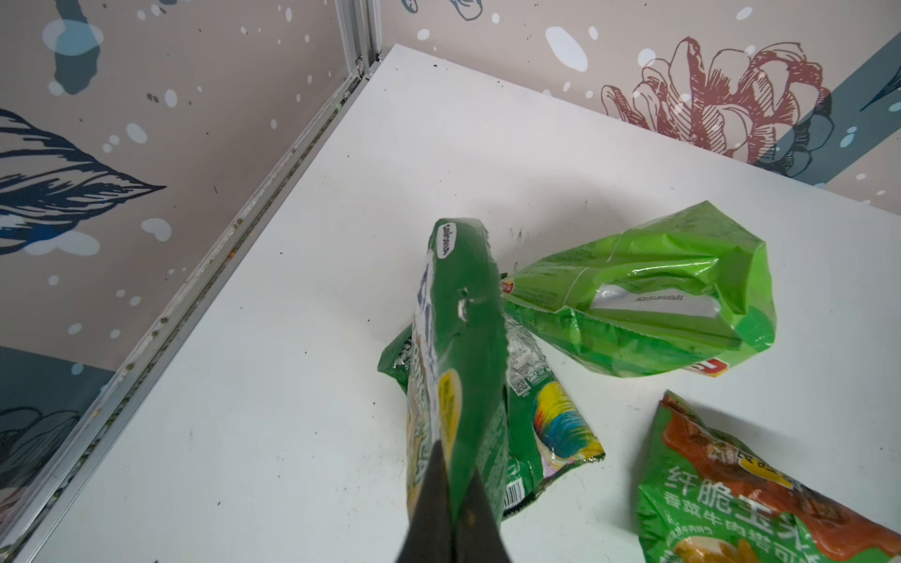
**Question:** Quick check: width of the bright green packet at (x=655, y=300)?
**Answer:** 8.9 centimeters

